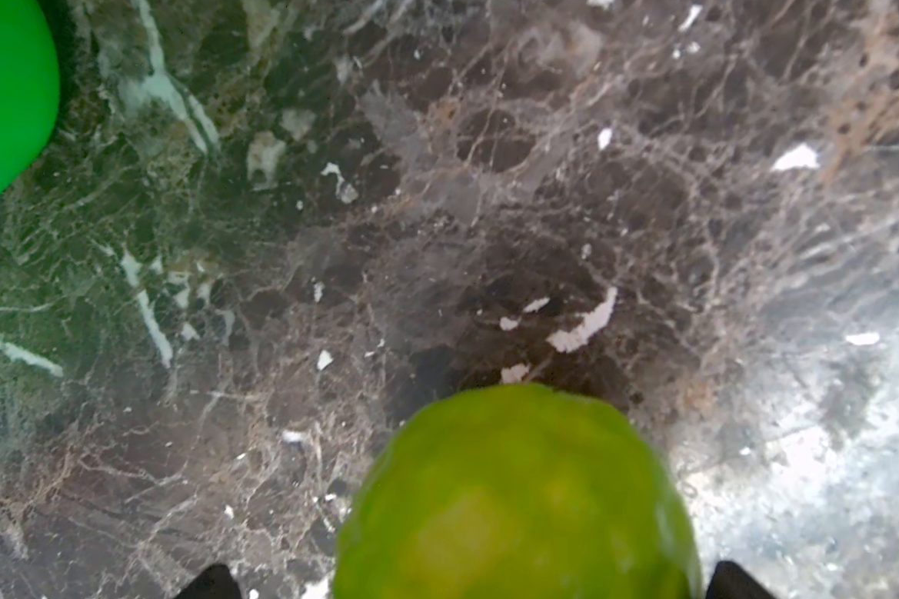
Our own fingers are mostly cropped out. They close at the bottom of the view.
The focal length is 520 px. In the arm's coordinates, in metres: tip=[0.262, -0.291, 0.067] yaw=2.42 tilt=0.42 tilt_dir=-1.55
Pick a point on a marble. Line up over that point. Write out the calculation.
Marble: at (513, 114)
Where the gripper would land: (467, 590)
Error right in the picture ≈ -0.003 m
Error up in the picture ≈ 0.087 m
Picture right, in the arm's axes = (cos(yaw), sin(yaw)) = (cos(2.42), sin(2.42)) = (-0.751, 0.661)
Picture up, in the arm's axes = (-sin(yaw), cos(yaw)) = (-0.661, -0.751)
Move = error right × picture right + error up × picture up = -0.003 × (-0.751, 0.661) + 0.087 × (-0.661, -0.751) = (-0.055, -0.067) m
Goal = tip + move = (0.262, -0.291) + (-0.055, -0.067) = (0.207, -0.358) m
Distance to move = √((-0.055)² + (-0.067)²) = 0.087 m
Already lined up (within 0.02 m)? 0.087 ≥ 0.02, so no
